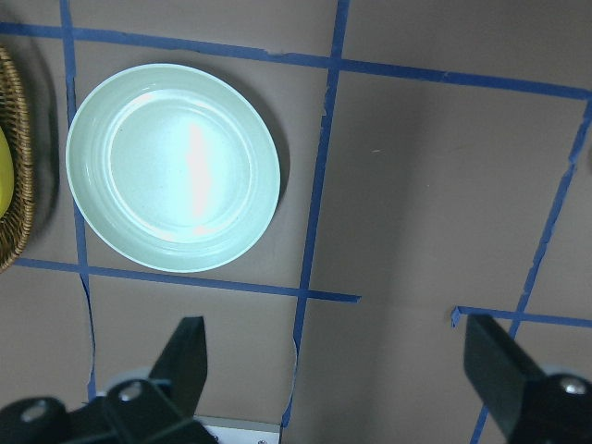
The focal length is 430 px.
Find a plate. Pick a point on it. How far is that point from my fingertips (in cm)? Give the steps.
Where the fingertips would meet: at (334, 325), depth ≈ 15.9 cm
Plate: at (173, 166), depth ≈ 41.2 cm
Forward = object depth - fingertip depth = 41.2 - 15.9 = 25.3 cm
Right of the fingertips ≈ -13.5 cm
Down from the fingertips ≈ -9.0 cm
Straight-line distance = √(forward² + right² + down²) = √(25.3² + (-13.5)² + (-9.0)²) = 30.1 cm
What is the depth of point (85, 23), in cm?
37.5
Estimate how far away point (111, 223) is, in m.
0.42
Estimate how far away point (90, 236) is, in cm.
44.8
